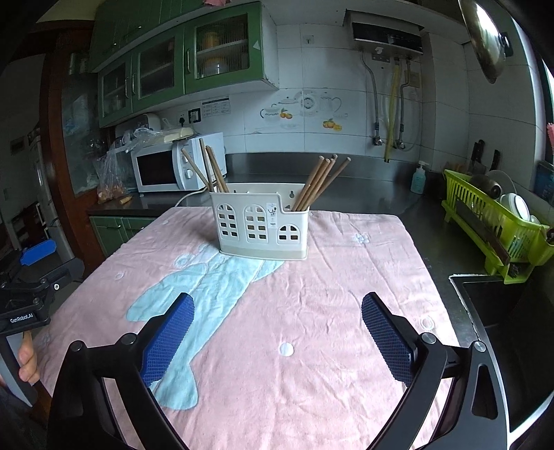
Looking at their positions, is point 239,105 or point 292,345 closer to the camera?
point 292,345

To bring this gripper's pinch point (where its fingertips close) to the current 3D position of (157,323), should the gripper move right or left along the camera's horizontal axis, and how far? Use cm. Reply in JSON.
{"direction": "left", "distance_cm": 5.3}

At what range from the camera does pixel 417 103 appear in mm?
783

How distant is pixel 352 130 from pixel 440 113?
49.8 cm

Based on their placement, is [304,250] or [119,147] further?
[119,147]

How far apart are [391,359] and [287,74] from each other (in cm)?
121.4

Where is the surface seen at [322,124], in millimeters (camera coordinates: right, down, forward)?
(242, -585, 999)

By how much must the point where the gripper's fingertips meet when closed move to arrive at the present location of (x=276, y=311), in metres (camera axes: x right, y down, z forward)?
(-0.001, 0.084, 0.195)

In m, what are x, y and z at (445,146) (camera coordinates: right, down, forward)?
(0.843, -0.442, 0.740)

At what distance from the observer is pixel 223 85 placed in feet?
2.321

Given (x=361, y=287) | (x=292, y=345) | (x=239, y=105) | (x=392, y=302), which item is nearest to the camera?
(x=292, y=345)

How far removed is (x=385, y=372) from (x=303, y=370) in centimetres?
11.1

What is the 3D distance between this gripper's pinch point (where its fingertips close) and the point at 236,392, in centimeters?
18.3

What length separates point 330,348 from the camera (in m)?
0.259

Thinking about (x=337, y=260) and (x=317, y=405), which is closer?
(x=317, y=405)

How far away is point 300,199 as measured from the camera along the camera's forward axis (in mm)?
361

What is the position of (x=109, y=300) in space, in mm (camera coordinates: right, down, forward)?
(-344, 134, 327)

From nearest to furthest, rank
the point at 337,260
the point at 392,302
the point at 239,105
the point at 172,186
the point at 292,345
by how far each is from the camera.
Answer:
the point at 292,345 → the point at 392,302 → the point at 337,260 → the point at 172,186 → the point at 239,105

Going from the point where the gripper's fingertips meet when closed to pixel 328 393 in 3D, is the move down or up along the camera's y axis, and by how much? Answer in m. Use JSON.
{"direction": "down", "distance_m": 0.155}

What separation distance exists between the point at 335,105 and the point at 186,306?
1148mm

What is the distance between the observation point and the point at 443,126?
2.280ft

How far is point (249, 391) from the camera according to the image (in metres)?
0.210

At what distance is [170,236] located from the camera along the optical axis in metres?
0.552

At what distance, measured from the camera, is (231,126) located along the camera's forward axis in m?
1.088

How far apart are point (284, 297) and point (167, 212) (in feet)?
1.903

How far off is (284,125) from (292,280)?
93.7 cm

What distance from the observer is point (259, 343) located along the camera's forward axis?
0.902 ft
